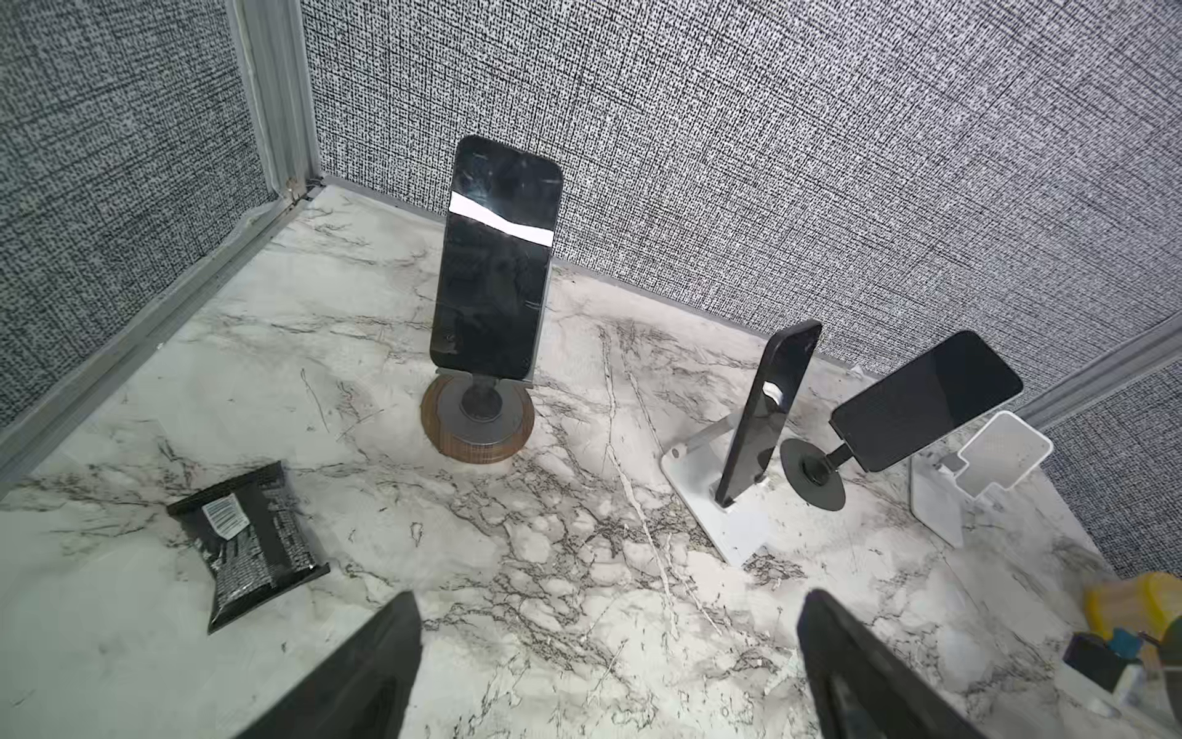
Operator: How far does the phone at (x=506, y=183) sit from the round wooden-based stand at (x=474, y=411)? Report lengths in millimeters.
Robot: approximately 170 mm
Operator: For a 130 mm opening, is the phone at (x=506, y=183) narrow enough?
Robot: yes
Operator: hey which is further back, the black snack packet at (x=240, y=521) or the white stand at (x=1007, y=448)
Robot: the white stand
